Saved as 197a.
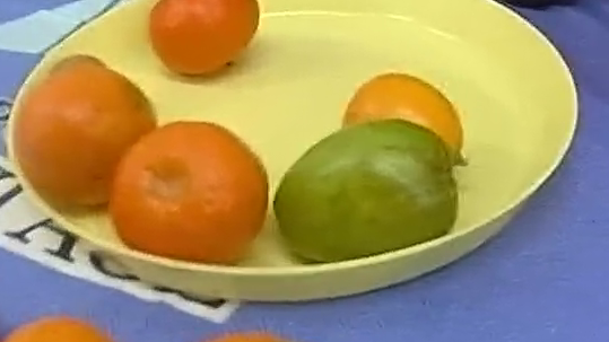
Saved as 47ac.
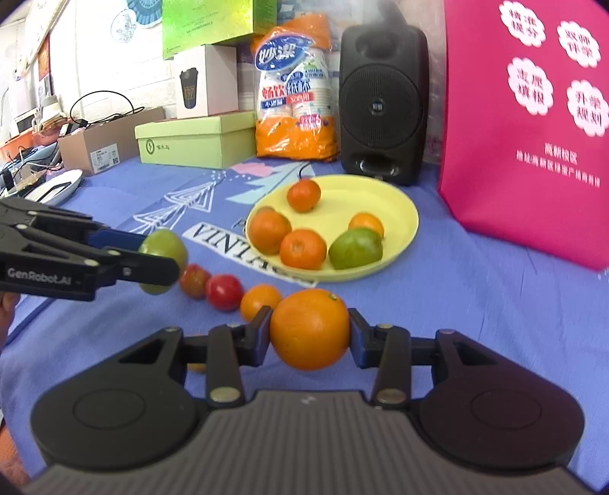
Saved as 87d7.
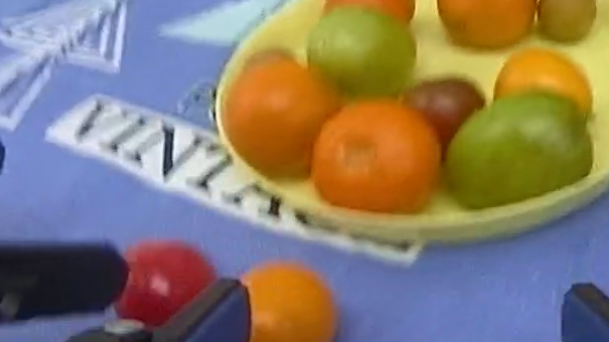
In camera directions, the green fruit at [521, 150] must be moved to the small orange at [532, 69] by 0.010 meters to the right, 0.027 meters up and 0.037 meters forward.
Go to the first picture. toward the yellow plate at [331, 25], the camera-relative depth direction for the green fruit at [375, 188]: farther
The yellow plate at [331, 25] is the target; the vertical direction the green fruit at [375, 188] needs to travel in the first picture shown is up.
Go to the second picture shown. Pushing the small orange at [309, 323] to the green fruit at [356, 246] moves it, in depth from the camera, farther
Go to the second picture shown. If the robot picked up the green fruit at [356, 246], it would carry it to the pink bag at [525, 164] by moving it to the right in the frame.
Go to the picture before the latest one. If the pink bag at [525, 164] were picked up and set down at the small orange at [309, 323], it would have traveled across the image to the left.
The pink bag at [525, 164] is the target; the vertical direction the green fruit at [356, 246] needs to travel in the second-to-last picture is up.
